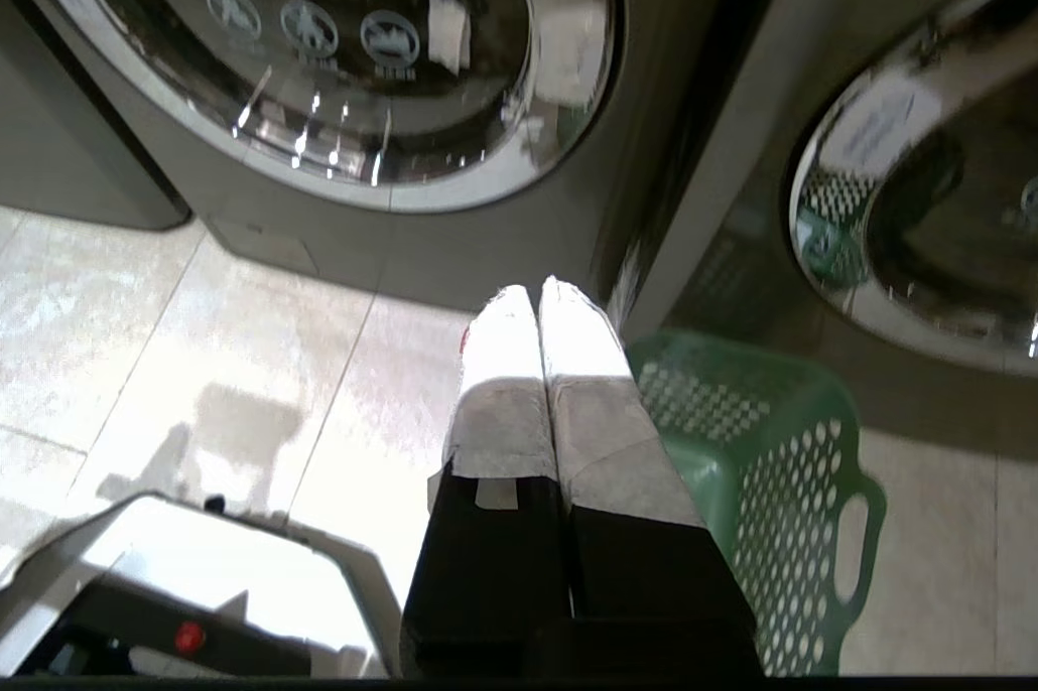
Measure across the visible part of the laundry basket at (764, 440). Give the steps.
True size ≈ 31.1 cm
Opposite edges: (719, 339), (849, 626)
Size in pixels = √((849 − 719)² + (626 − 339)²) = 315 px
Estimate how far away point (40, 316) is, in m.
1.085
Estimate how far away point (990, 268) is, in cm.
59.4
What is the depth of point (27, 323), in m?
1.080
